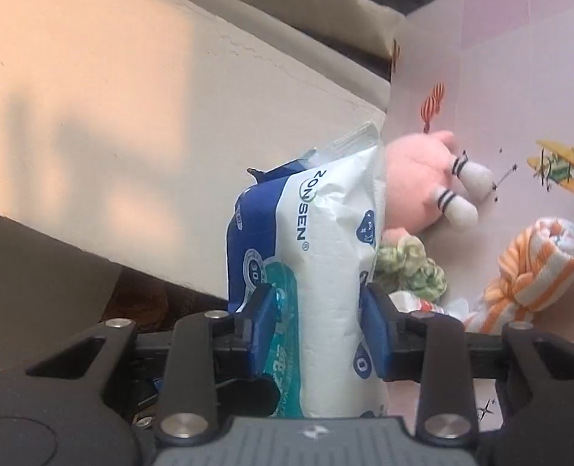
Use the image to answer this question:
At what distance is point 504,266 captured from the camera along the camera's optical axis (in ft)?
0.911

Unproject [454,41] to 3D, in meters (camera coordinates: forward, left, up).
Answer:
(0.465, -0.195, 0.222)

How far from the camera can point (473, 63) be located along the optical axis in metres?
0.427

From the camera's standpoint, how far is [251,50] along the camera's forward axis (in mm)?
480

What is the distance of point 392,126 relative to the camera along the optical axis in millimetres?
547

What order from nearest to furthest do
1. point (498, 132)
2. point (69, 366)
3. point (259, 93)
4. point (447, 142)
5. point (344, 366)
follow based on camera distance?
point (69, 366) → point (344, 366) → point (498, 132) → point (447, 142) → point (259, 93)

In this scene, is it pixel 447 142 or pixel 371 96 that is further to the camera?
pixel 371 96

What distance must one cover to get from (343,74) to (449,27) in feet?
0.484

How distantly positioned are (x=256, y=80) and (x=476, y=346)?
0.450 metres

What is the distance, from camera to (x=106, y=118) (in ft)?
1.367

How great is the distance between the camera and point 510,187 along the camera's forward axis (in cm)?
35.0

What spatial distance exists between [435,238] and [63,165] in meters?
0.370

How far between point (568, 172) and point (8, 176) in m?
0.498

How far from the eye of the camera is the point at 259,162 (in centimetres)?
49.5

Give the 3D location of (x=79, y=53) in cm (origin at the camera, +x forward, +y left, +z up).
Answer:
(39.7, 21.5, 17.7)

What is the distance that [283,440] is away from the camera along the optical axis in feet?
0.190

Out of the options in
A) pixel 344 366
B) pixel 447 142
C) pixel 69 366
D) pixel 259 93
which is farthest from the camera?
pixel 259 93

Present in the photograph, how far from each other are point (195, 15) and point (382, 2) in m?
0.329

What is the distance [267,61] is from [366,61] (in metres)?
0.157

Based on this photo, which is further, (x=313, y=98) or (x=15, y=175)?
(x=313, y=98)

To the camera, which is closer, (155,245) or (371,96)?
(155,245)

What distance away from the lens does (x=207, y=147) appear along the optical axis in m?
0.466

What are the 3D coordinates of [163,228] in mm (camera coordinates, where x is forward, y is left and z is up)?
(452, 127, 3)
